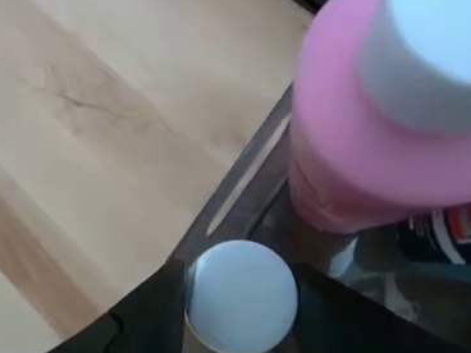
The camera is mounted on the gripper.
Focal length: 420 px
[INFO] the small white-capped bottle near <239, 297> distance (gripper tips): 1 cm
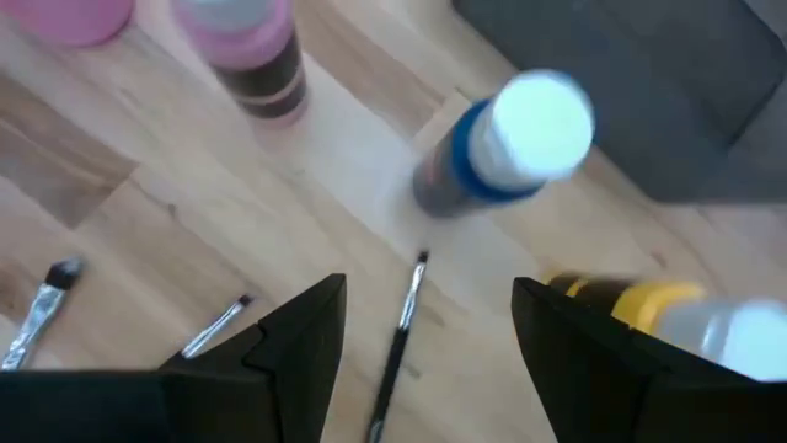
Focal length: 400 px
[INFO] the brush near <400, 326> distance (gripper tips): 9 cm
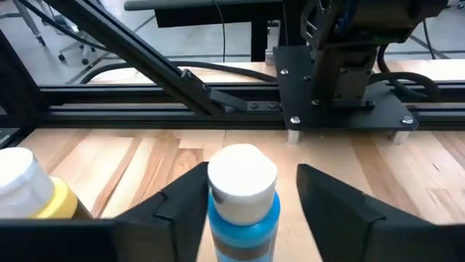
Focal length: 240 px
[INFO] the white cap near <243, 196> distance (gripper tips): 3 cm
